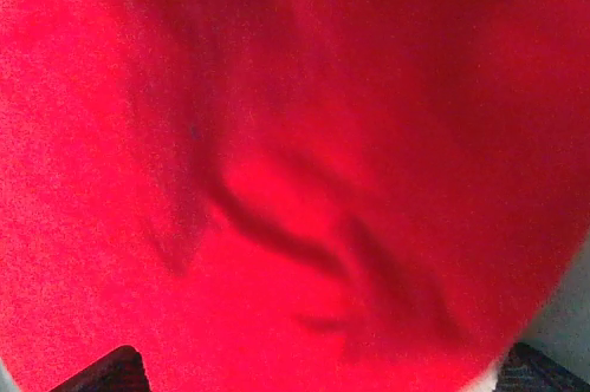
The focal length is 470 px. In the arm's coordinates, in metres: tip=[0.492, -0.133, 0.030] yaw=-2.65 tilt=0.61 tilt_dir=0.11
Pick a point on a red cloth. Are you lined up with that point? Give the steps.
Red cloth: at (292, 168)
Spot straight below the gripper: (347, 346)
Error right in the picture ≈ -0.013 m
Error up in the picture ≈ 0.040 m
Picture right, in the arm's axes = (cos(yaw), sin(yaw)) = (cos(-2.65), sin(-2.65)) = (-0.882, -0.472)
Picture up, in the arm's axes = (-sin(yaw), cos(yaw)) = (0.472, -0.882)
Move = error right * picture right + error up * picture up = -0.013 * (-0.882, -0.472) + 0.040 * (0.472, -0.882) = (0.030, -0.029) m
Goal = tip + move = (0.492, -0.133) + (0.030, -0.029) = (0.522, -0.162) m
Length of the move = sqrt(0.030^2 + (-0.029)^2) = 0.042 m
Lined up (within 0.02 m)? 0.042 >= 0.02, so no
